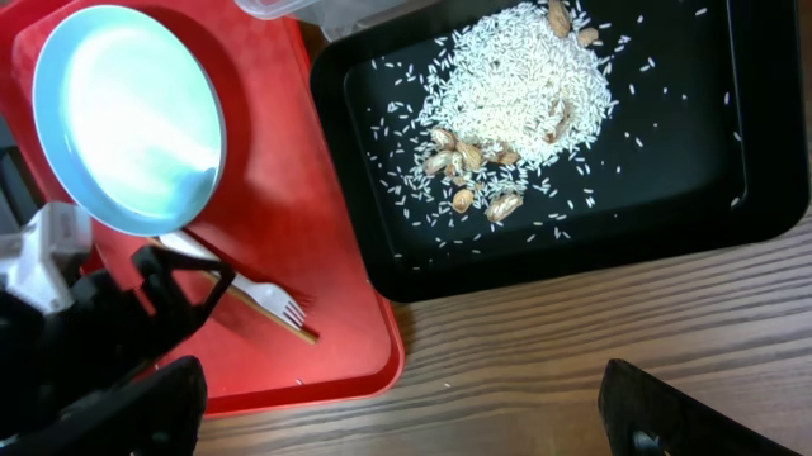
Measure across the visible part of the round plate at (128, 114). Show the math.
Actual size ≈ 18.4 cm
Edges: (57, 27), (197, 213)
Apparent size = √((197 − 57)² + (213 − 27)²) = 233 px
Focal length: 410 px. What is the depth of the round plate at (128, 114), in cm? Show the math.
Distance = focal length × actual size ÷ apparent size = 410 × 18.4 ÷ 233 = 32.4 cm
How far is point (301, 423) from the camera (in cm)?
40.4
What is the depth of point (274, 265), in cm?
36.4
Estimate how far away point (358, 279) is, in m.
0.348
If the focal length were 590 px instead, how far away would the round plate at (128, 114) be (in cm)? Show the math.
Distance = focal length × actual size ÷ apparent size = 590 × 18.4 ÷ 233 = 46.6 cm
